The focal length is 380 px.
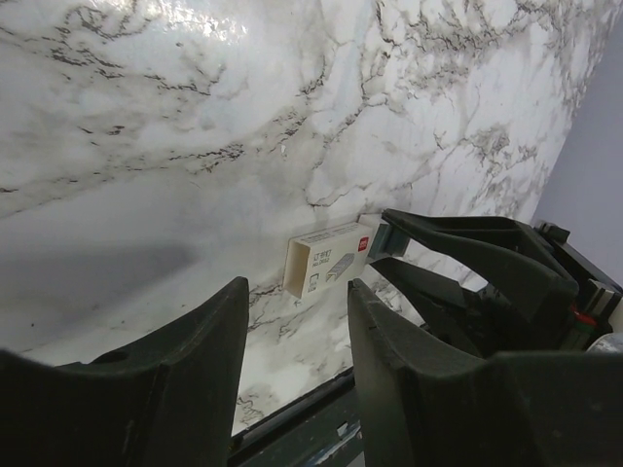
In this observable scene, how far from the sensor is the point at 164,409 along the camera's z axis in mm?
67

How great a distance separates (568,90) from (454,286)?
0.42 m

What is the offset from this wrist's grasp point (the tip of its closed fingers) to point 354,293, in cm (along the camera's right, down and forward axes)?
(2.0, -0.1, -2.4)

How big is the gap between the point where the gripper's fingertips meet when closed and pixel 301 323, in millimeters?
93

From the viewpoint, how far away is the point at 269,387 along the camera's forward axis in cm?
23.9

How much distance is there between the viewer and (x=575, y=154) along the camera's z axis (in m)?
0.64

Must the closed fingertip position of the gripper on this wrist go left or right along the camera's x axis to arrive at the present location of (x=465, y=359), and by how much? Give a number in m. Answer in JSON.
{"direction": "right", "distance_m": 0.035}

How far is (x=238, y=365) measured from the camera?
129 millimetres

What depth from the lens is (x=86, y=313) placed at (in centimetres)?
13.0

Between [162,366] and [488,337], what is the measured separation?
180 mm

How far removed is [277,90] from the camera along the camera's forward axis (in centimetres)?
15.3

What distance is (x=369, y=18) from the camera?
0.574 feet

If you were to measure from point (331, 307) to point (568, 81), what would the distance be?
0.46 metres

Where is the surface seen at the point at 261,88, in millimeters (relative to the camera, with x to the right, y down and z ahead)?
(-20, -58, 147)

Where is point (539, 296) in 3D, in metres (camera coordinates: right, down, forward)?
(0.093, 0.024, 0.155)

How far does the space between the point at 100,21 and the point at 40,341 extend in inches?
3.89

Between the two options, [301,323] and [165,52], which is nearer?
[165,52]

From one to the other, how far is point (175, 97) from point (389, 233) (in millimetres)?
156

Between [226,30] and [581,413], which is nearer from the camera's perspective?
[581,413]

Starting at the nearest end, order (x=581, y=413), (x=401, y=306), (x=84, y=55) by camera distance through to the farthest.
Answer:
(x=581, y=413), (x=84, y=55), (x=401, y=306)

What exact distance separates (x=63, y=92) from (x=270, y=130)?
76 millimetres

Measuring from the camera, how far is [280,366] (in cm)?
23.8

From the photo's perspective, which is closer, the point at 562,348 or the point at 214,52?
the point at 214,52

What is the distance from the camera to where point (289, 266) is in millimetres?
199

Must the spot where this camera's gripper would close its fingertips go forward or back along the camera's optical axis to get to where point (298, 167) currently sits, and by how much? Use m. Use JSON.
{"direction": "forward", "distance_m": 0.031}

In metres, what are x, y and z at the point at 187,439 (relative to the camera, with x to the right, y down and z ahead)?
(-0.027, 0.042, 0.079)

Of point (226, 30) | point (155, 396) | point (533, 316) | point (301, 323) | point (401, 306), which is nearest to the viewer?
point (155, 396)
